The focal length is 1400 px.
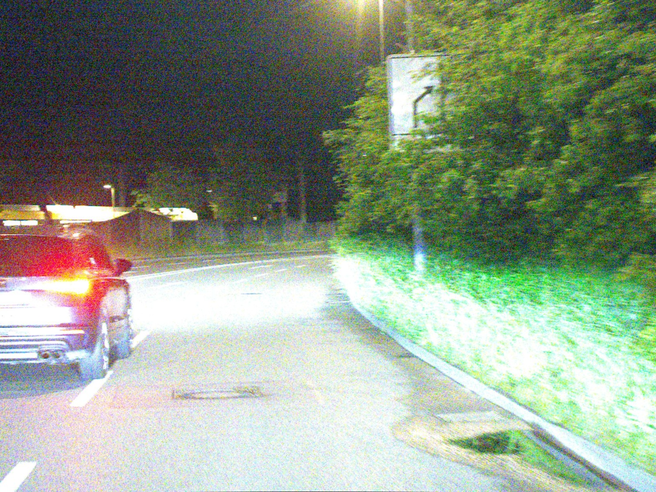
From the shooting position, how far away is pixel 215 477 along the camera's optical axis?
8.72 metres

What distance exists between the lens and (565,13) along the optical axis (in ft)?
51.6

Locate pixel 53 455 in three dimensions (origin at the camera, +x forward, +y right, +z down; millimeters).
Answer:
(9537, -1870, 1419)

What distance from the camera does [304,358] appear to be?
16.5 metres

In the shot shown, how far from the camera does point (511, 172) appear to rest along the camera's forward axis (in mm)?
17381

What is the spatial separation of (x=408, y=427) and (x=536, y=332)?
323cm

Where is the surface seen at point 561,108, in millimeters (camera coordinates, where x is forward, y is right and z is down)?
(15638, 2598, -1520)

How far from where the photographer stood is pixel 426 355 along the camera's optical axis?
53.3 ft

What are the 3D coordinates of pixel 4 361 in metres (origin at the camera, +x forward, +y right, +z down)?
(13.01, -3.01, 1.06)

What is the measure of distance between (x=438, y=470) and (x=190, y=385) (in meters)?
5.28

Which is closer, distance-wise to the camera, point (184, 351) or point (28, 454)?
point (28, 454)

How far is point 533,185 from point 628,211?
306cm

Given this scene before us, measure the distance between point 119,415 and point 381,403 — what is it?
2.26m

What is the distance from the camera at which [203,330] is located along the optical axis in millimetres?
21364

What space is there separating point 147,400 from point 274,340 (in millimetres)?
6761

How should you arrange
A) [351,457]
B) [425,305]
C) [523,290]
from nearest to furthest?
[351,457]
[523,290]
[425,305]

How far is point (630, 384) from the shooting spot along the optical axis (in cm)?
997

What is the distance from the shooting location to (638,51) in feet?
41.0

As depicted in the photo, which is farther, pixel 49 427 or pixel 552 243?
pixel 552 243

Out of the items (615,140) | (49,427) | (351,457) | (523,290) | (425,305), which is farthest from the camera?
(425,305)

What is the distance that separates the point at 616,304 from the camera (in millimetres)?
14146

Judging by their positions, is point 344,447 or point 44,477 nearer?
point 44,477

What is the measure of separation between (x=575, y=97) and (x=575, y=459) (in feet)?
14.6
